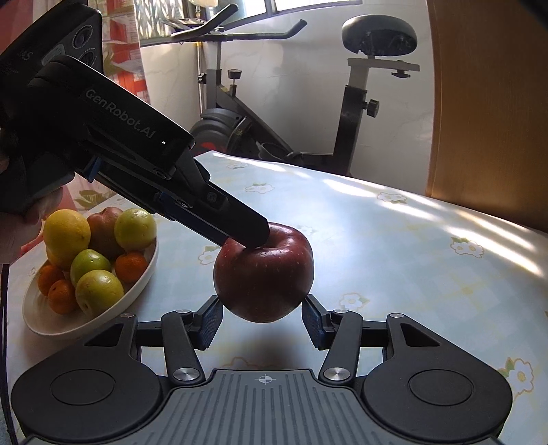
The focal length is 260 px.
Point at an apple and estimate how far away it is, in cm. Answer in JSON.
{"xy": [261, 283], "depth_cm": 11.5}
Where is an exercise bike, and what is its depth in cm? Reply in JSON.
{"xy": [229, 127], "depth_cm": 93.5}
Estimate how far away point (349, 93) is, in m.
0.612
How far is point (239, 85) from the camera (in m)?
1.122
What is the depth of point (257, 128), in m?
0.883
